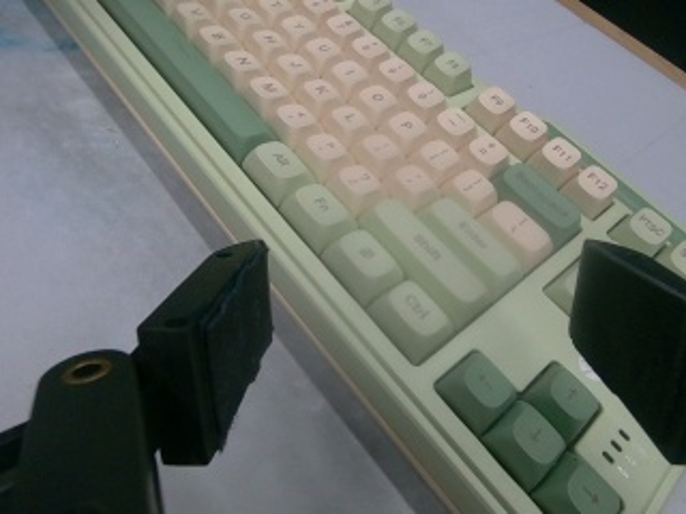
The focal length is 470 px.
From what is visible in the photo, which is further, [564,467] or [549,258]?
[549,258]

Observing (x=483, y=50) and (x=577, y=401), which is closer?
(x=577, y=401)

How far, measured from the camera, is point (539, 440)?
121 mm

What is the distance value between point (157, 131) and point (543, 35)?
0.304m

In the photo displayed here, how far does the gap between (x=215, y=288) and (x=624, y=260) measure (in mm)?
72

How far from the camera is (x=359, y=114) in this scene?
187 mm

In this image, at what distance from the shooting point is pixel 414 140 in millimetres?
185

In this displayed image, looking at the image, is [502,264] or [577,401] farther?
[502,264]

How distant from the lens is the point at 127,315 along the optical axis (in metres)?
0.152

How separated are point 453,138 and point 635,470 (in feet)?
0.434

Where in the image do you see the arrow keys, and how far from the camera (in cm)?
(532, 418), 12.4 cm

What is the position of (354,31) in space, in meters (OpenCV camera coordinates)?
(0.006, -0.106, 0.218)

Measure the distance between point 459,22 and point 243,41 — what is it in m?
0.192

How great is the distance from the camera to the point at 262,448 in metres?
0.135

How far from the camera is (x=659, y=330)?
0.233 feet

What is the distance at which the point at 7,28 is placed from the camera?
0.726ft

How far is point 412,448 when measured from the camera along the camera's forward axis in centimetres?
13.3

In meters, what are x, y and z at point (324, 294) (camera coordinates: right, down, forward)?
(-0.005, 0.012, 0.145)
